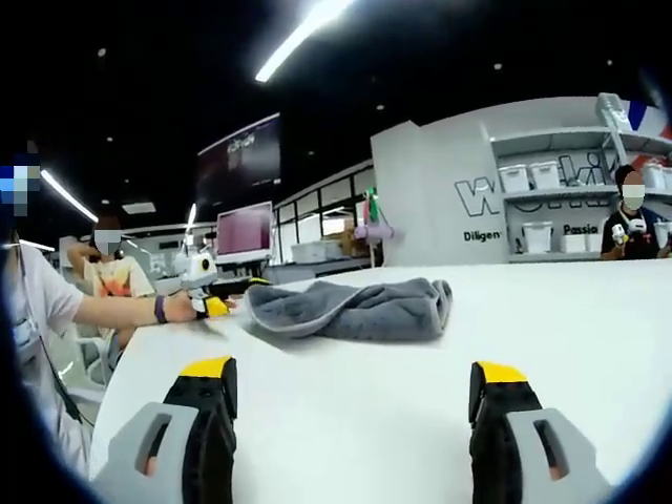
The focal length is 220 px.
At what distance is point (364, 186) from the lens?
4.083 metres

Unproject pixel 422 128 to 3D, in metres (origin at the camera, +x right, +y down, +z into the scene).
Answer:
(1.050, -1.934, 2.632)

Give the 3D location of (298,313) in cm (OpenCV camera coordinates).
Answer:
(-7.2, 7.1, 30.8)

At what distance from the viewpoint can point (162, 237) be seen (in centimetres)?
477.1

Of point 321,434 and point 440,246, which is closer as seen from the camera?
point 321,434

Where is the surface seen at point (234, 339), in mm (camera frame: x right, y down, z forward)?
(-176, 117, 295)

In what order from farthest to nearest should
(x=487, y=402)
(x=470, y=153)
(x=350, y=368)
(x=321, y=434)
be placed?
(x=470, y=153) → (x=350, y=368) → (x=321, y=434) → (x=487, y=402)

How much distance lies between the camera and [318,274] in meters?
2.594

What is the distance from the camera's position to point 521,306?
289mm

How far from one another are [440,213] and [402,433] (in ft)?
9.471

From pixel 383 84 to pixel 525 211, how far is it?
2.170 m

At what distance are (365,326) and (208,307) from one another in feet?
0.828

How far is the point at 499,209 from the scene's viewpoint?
6.978ft

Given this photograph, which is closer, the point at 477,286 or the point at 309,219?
the point at 477,286

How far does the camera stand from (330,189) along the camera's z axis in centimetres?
476.2

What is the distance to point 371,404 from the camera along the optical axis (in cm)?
14.3

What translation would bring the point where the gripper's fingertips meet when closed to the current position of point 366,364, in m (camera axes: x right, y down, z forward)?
(0.007, 0.047, 0.081)

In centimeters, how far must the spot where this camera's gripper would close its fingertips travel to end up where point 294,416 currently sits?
7.7

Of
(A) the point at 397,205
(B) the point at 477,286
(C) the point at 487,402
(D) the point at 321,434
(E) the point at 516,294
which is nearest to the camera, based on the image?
(C) the point at 487,402

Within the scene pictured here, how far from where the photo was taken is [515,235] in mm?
2006

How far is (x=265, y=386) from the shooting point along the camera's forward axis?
17.2cm

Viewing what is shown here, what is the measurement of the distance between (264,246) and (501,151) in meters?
2.455

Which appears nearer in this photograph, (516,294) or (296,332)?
(296,332)

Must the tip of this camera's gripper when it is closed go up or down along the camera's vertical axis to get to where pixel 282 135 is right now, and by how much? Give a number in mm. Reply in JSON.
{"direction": "up", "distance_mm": 622}

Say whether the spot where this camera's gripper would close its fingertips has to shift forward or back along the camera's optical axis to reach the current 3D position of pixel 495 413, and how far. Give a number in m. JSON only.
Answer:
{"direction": "back", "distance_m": 0.077}

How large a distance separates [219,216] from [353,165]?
366.5cm

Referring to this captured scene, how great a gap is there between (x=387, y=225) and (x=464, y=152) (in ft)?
4.678
